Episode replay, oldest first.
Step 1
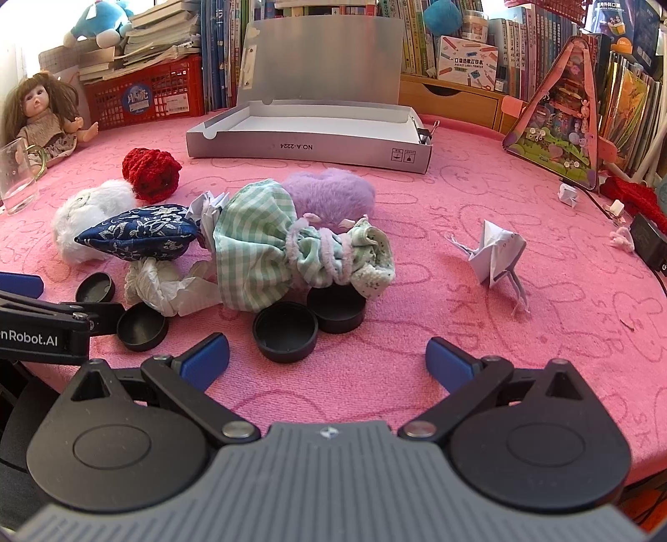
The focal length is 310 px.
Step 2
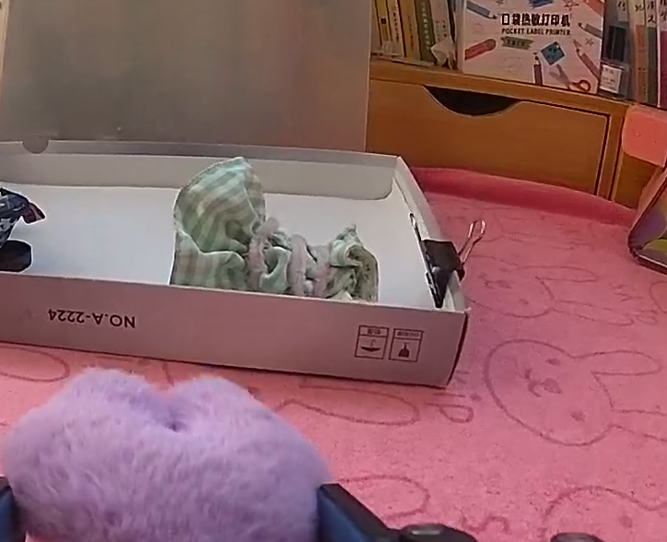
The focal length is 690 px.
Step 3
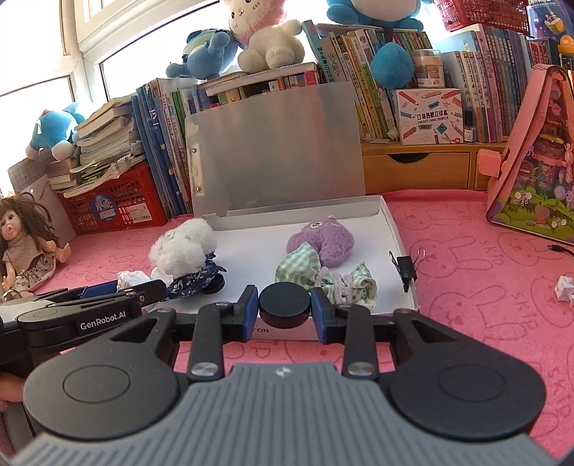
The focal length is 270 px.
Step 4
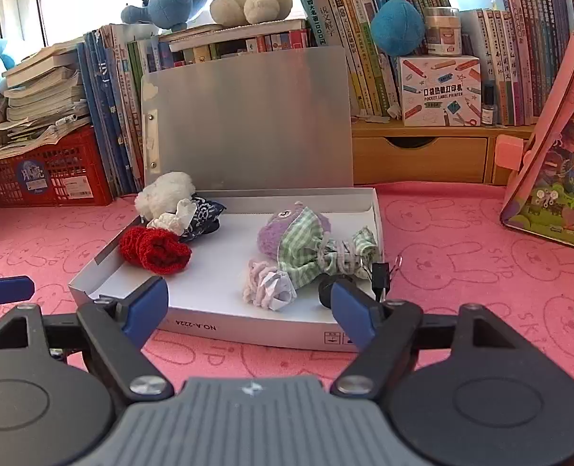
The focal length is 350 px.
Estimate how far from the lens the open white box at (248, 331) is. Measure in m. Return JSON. {"value_m": 0.271}
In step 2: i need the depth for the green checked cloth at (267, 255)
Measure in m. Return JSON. {"value_m": 0.287}
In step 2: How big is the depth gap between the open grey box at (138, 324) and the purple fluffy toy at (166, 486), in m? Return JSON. {"value_m": 0.154}
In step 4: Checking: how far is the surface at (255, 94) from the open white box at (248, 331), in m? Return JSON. {"value_m": 0.324}
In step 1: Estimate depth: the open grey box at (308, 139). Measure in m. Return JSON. {"value_m": 0.325}
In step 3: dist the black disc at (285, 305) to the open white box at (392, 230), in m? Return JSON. {"value_m": 0.215}
